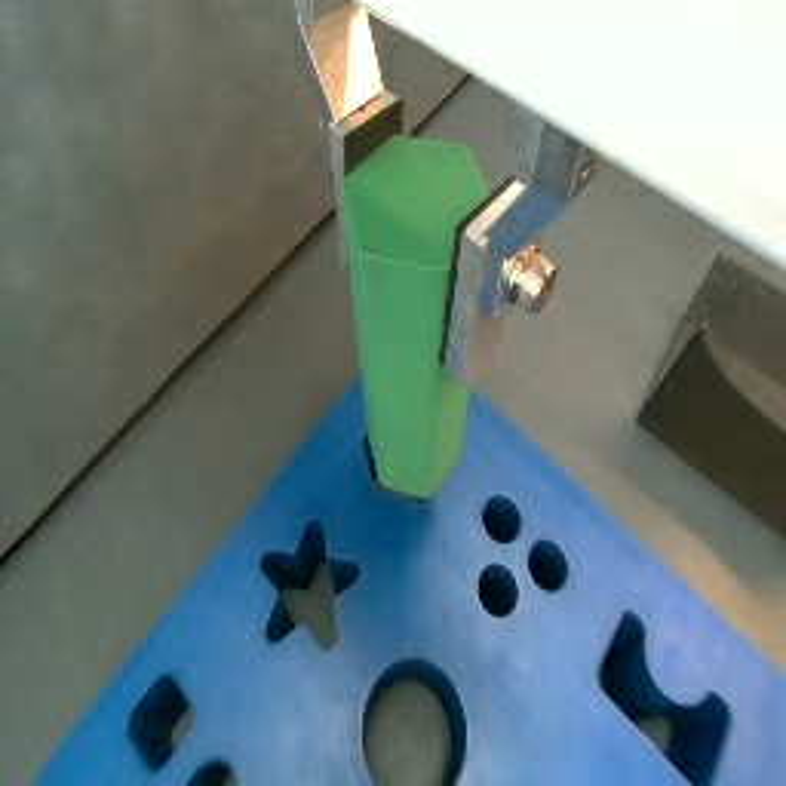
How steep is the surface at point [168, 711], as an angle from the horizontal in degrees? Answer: 87 deg
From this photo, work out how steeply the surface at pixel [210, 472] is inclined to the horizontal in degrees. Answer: 0 deg
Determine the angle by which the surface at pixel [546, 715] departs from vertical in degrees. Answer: 88 deg
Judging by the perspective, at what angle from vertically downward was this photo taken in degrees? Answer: 33 deg
